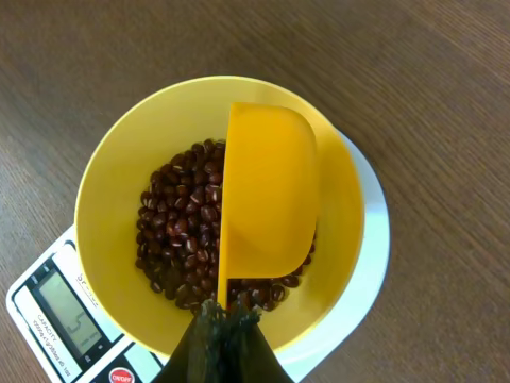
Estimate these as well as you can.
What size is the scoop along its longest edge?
5.7 centimetres.
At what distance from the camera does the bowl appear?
17.1 centimetres.
